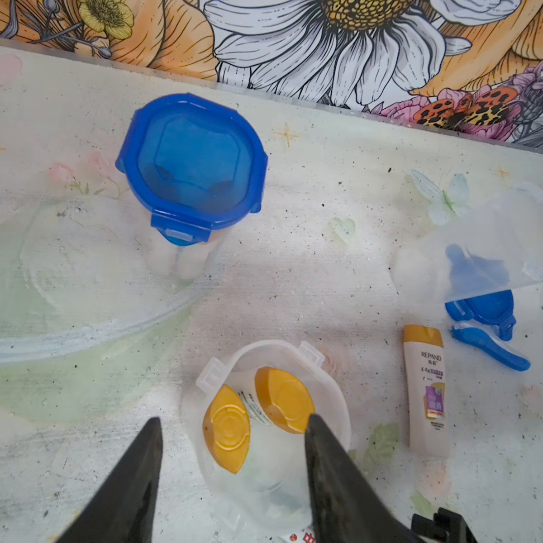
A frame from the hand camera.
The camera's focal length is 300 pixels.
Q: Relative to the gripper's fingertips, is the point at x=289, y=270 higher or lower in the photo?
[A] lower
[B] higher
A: B
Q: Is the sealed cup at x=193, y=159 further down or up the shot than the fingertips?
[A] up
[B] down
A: A
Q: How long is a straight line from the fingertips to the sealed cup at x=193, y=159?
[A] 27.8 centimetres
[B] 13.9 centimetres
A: B
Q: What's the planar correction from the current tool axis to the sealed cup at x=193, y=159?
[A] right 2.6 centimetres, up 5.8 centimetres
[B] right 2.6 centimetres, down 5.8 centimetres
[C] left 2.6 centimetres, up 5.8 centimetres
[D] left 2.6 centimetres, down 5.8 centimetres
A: C
